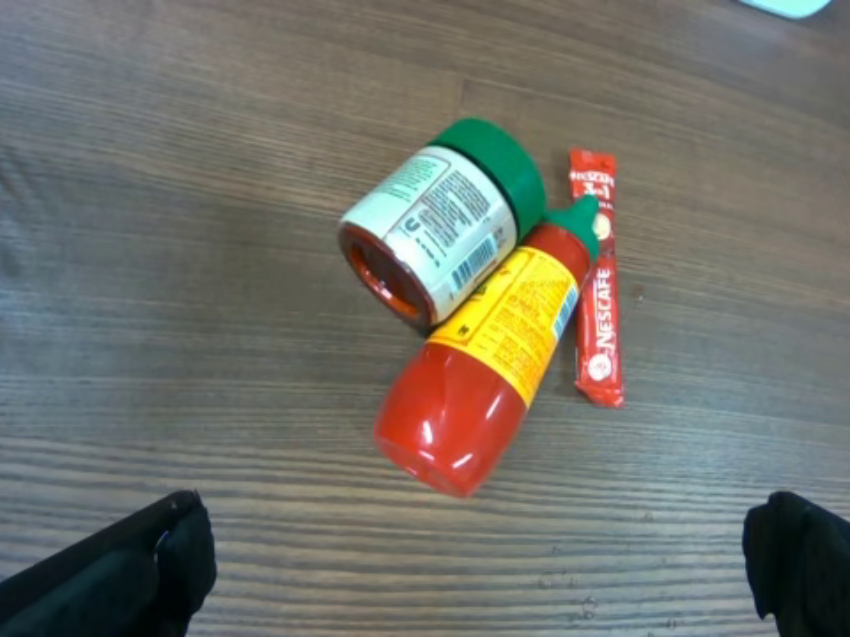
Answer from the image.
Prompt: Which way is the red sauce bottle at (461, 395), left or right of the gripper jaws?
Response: left

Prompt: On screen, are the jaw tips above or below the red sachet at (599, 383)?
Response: below

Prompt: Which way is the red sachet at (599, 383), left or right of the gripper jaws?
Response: right

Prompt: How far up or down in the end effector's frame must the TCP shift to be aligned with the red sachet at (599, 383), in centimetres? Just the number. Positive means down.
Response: 10

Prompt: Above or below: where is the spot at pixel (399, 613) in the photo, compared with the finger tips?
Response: below

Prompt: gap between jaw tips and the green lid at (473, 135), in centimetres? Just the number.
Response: 21

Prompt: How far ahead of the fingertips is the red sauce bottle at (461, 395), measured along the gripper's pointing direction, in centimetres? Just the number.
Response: 14

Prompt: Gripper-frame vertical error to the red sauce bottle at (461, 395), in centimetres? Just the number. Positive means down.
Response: 6

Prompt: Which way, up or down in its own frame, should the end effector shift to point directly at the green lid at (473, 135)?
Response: up

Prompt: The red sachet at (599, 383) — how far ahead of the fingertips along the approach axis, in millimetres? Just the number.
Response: 205

